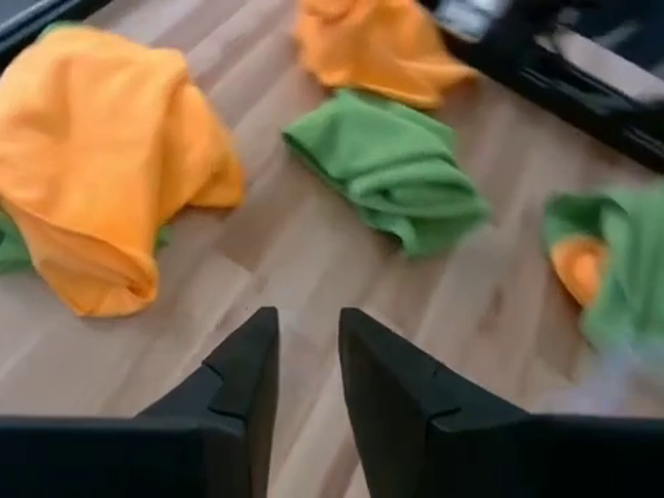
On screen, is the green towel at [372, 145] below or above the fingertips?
Above.
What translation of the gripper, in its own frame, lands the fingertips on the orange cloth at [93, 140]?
Left: 140 mm, up: 22 mm, forward: 233 mm.
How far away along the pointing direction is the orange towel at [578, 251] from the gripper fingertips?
273 mm.
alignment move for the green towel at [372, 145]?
Right: 72 mm, up: 12 mm.
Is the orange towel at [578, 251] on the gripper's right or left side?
Right.
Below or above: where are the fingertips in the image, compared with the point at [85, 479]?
Above.
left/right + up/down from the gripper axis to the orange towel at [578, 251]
Right: 258 mm, down: 77 mm.
